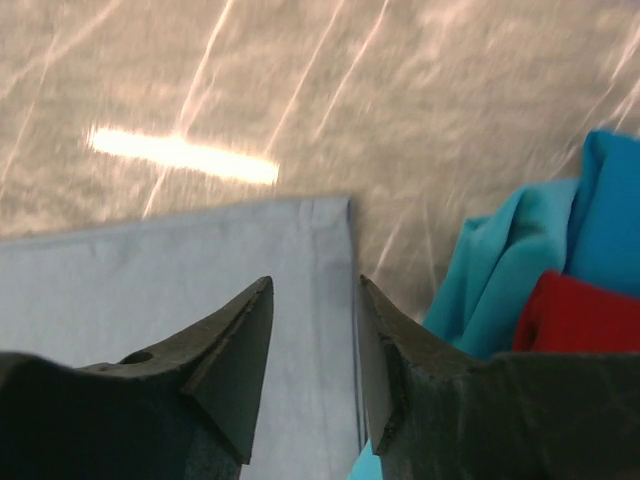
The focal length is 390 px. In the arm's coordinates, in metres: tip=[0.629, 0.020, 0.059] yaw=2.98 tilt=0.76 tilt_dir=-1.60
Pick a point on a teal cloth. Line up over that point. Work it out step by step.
Teal cloth: at (574, 227)
Where the gripper would land: (326, 268)
Error right in the image ≈ 0.096 m
Error up in the image ≈ 0.023 m
Image right, in the arm's axes = (cos(yaw), sin(yaw)) = (cos(2.98), sin(2.98)) = (-0.987, 0.161)
Image up, in the arm's axes = (-sin(yaw), cos(yaw)) = (-0.161, -0.987)
Move = error right * image right + error up * image up = 0.096 * (-0.987, 0.161) + 0.023 * (-0.161, -0.987) = (-0.098, -0.007) m
New position = tip + move = (0.629, 0.020) + (-0.098, -0.007) = (0.531, 0.013) m
Length of the move = sqrt((-0.098)^2 + (-0.007)^2) = 0.098 m
Lined up before the move (within 0.02 m)? 0.098 >= 0.02, so no
